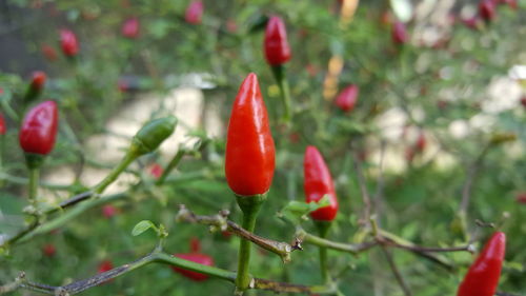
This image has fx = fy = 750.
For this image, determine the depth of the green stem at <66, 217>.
~192 millimeters
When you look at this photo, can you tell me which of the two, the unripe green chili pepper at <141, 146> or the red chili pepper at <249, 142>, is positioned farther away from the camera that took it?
the unripe green chili pepper
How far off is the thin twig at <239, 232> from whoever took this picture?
~142 millimeters
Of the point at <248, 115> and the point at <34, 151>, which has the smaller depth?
the point at <248, 115>
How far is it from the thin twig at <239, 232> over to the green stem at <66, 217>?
~67 millimeters
